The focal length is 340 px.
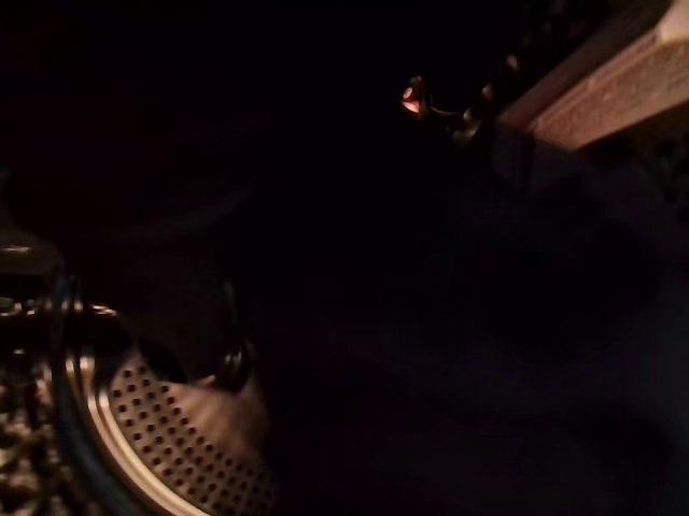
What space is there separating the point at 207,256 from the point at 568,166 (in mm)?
89

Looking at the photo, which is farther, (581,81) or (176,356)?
(176,356)

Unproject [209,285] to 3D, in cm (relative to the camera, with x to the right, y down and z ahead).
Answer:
(-3.6, 0.3, 10.3)

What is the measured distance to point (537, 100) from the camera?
6.6 centimetres

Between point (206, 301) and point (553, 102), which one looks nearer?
point (553, 102)

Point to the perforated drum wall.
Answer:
(163, 445)

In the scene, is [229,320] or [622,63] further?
[229,320]

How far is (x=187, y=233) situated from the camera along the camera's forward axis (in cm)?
8.6

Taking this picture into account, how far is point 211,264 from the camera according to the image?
0.096 meters

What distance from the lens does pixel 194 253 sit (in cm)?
9.1

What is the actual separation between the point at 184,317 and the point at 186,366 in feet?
0.095

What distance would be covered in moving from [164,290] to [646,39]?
117 mm

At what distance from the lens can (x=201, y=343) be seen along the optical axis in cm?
12.1

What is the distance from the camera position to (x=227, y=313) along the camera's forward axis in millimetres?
117

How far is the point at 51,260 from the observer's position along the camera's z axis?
0.119 meters

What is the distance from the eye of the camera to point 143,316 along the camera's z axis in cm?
10.6

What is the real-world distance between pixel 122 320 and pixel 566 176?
129mm

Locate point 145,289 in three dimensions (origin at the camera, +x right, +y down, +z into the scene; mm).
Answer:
(-53, 5, 99)
